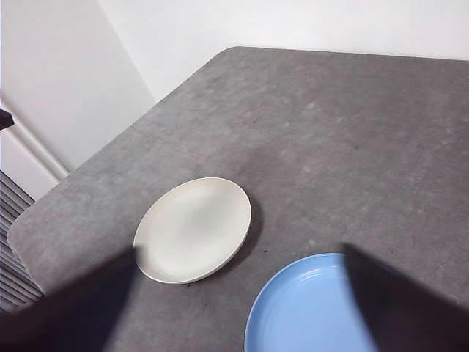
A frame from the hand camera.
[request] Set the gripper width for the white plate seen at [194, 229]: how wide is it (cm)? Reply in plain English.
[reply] The span of the white plate seen at [194, 229] from edge to edge is 20.0 cm.
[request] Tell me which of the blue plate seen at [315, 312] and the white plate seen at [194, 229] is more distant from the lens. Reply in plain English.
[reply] Ranking the blue plate seen at [315, 312] and the white plate seen at [194, 229] by depth, the farther comes out as the white plate.
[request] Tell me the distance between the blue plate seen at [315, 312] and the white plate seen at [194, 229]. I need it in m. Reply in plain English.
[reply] Measured in 3D, the distance from the blue plate seen at [315, 312] to the white plate seen at [194, 229] is 0.238 m.
